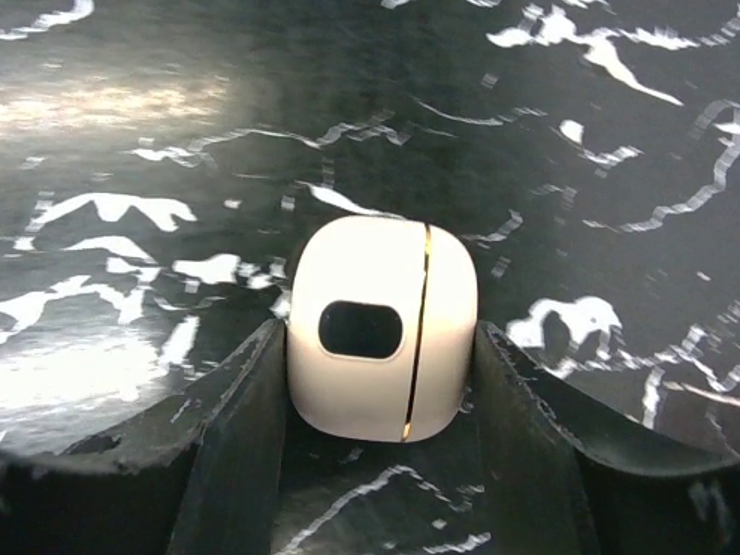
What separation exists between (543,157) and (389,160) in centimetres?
4.7

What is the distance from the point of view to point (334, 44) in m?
0.156

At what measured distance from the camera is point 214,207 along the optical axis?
15.1cm

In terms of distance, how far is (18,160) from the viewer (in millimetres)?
141

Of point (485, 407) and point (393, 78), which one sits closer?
point (485, 407)

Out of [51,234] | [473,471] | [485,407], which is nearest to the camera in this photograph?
[485,407]

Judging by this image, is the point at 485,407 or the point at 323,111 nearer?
the point at 485,407

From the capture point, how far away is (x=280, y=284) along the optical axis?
15.5cm

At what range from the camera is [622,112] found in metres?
0.175

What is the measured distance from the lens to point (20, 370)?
14.3 cm

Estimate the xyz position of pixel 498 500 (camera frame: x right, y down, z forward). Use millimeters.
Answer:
(23, 40, 105)

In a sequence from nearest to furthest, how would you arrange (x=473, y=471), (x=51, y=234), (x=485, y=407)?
(x=485, y=407) → (x=51, y=234) → (x=473, y=471)

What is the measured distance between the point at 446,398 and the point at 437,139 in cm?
7.1

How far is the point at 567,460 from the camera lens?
0.210 feet

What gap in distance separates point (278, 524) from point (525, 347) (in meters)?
0.083

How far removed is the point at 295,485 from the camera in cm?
15.7

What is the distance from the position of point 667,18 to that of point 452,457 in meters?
0.150

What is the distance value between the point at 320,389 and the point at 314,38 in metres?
0.092

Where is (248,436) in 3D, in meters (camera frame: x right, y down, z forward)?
(-0.019, 0.025, 0.095)

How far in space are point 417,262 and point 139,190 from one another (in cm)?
7.2

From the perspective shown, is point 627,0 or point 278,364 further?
point 627,0

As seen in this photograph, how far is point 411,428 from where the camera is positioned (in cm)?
13.8

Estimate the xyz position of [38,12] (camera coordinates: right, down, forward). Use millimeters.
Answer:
(-81, -64, 141)
